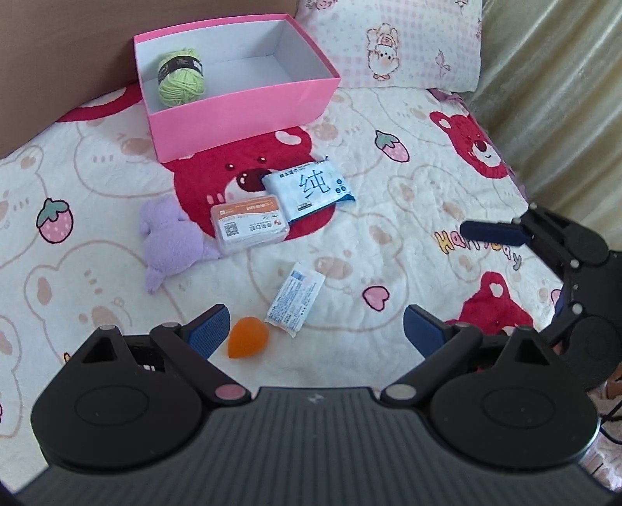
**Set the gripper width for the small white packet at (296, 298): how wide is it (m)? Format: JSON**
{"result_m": 0.043}

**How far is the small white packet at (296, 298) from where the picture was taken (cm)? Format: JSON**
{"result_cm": 33.7}

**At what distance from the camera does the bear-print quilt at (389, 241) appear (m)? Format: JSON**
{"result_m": 0.437}

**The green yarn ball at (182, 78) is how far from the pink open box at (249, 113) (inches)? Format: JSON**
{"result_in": 4.9}

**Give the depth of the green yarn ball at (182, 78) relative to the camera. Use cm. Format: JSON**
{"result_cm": 35.2}

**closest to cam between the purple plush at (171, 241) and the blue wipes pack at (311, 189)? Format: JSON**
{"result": "purple plush"}

